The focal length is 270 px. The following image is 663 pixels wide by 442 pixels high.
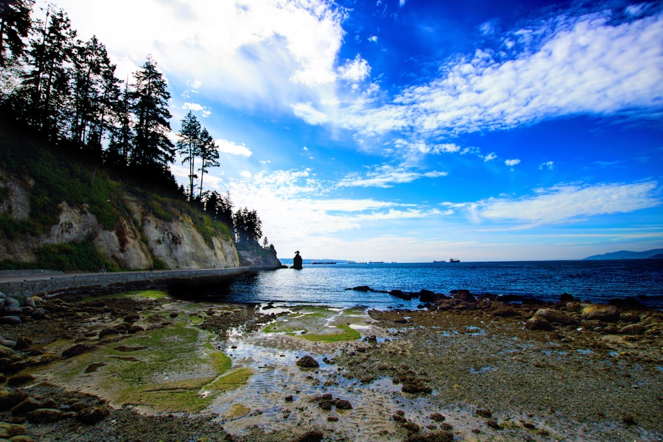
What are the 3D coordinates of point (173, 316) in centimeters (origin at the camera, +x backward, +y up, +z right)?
(-2000, -699, -1158)

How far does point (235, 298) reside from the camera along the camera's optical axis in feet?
106

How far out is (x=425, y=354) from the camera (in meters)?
14.0

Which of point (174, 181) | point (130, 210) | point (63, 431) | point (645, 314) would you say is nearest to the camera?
point (63, 431)

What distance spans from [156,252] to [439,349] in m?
44.9

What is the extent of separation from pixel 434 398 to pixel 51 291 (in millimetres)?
29128

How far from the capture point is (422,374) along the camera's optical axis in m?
11.3

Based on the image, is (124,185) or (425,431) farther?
(124,185)

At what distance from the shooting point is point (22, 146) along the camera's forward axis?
30.0 meters

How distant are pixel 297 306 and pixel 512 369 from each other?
2073 cm

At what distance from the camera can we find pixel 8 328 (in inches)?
559

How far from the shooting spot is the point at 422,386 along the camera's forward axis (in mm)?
10094

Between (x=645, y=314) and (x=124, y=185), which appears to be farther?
(x=124, y=185)

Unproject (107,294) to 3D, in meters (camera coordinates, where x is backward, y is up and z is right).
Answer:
(-26.11, -7.04, -21.39)

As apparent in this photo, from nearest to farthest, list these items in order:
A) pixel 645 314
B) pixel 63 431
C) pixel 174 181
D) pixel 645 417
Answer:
pixel 63 431
pixel 645 417
pixel 645 314
pixel 174 181

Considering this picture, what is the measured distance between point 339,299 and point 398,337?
19.4m

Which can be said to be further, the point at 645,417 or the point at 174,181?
the point at 174,181

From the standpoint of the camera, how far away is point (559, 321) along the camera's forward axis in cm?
2003

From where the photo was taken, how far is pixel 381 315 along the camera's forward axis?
24.2 m

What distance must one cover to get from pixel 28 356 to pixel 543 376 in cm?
2110

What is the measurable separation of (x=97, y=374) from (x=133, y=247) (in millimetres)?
34245

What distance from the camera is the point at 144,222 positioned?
1718 inches

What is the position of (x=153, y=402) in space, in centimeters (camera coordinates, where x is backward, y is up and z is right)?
(-852, -567, -556)
